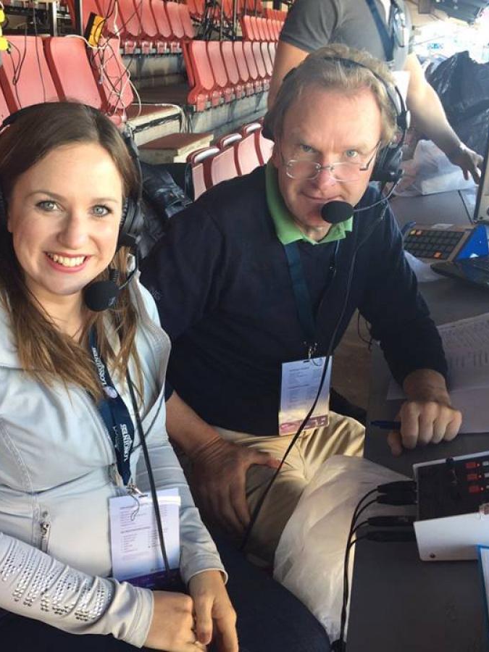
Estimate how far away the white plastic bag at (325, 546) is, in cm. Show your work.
Opposite edges: (404, 475), (332, 641)
Actual size ~ 28.7 cm
Apparent size = sqrt((404 - 332)**2 + (641 - 475)**2) = 181 px
Focal length ~ 640 px
Distance from the camera = focal length * actual size / apparent size = 640 * 28.7 / 181 = 101.5 cm
